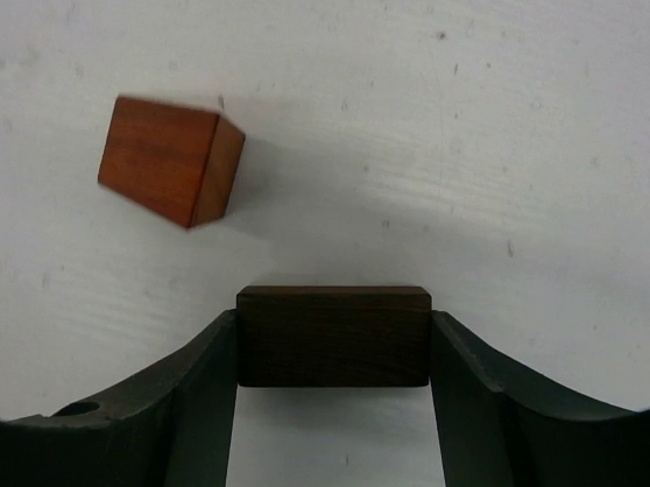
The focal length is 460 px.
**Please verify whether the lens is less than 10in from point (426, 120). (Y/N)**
Y

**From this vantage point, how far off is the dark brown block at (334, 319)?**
5.2in

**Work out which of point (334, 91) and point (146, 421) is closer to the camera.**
point (146, 421)

